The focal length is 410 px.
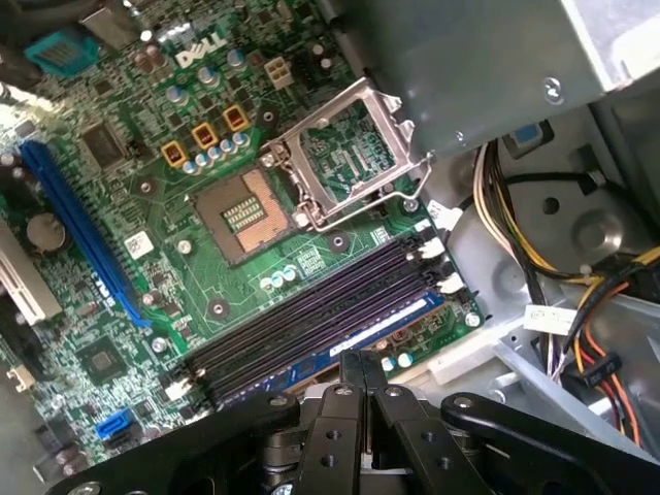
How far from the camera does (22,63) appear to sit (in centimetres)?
19.4

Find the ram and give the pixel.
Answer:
[385,328]

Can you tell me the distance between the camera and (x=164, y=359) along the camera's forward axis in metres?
0.225

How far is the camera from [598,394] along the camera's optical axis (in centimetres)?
23.4

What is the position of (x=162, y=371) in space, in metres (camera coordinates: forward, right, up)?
(0.226, -0.094, -0.067)

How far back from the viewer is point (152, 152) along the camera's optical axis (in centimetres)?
21.2

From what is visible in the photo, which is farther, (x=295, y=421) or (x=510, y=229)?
(x=510, y=229)

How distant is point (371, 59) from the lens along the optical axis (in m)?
0.202

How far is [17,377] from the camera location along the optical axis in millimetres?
222

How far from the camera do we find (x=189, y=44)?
20.6 cm

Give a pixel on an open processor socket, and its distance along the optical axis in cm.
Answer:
(347,156), 21.4 cm

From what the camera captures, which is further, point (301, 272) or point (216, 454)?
point (301, 272)

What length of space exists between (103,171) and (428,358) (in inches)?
8.13

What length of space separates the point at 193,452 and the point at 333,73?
18.4 cm

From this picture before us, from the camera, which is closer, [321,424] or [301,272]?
[321,424]

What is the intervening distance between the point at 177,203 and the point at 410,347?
0.148 meters

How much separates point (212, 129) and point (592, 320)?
219 mm

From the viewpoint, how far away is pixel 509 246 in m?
0.226

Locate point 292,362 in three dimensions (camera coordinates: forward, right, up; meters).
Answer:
(0.216, -0.020, -0.058)
